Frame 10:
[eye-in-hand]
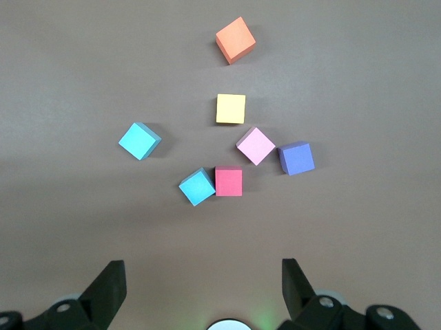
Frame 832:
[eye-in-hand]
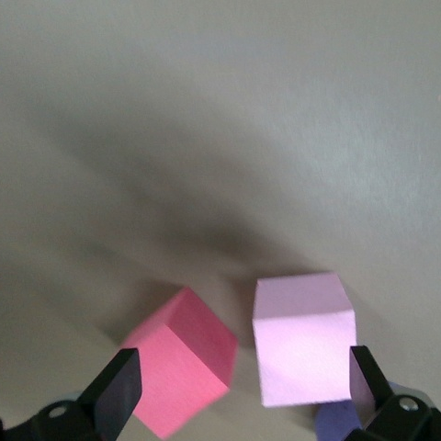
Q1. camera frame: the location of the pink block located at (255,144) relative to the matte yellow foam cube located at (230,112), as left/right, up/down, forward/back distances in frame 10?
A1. right by 54 mm, then down by 67 mm, then forward by 9 mm

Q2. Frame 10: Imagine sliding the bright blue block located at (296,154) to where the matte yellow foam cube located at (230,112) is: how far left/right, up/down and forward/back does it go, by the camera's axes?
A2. left by 144 mm, then up by 89 mm, then back by 12 mm

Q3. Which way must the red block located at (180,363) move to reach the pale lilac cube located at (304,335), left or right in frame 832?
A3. right

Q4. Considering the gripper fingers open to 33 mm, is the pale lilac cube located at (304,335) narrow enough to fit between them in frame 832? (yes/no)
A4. no

